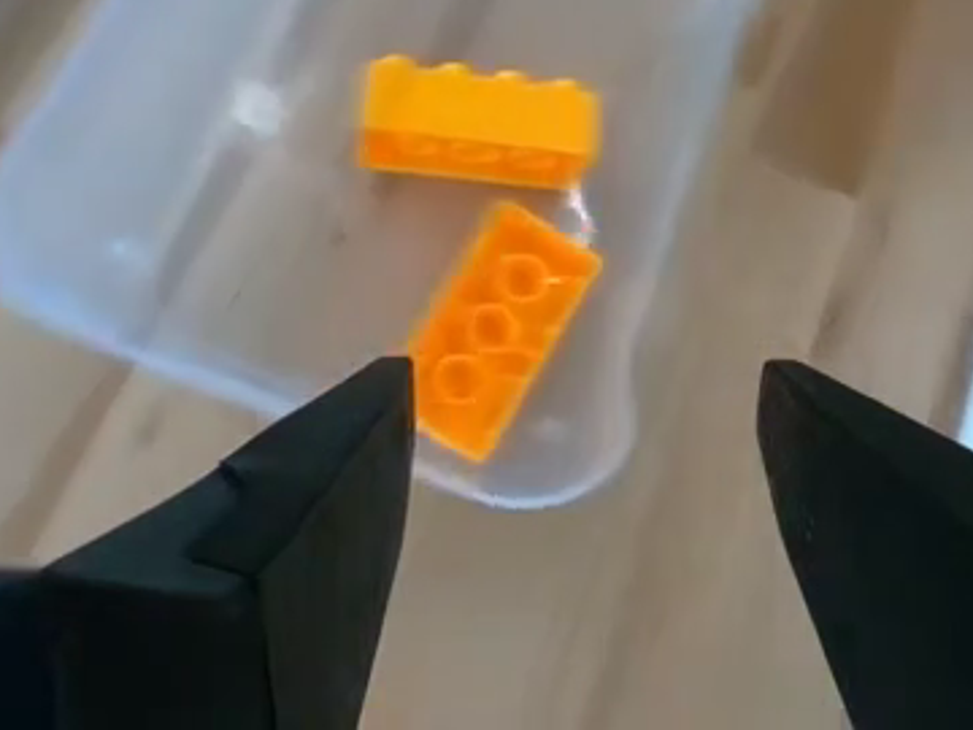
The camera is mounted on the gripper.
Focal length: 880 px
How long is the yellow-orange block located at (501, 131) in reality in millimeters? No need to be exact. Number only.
66

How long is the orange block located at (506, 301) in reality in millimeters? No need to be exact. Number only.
65

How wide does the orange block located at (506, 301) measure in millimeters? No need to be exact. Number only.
34

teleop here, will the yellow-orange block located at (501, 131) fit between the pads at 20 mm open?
nope

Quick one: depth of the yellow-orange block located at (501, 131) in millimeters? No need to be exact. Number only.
243

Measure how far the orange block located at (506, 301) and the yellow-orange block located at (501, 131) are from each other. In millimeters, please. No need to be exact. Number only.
47

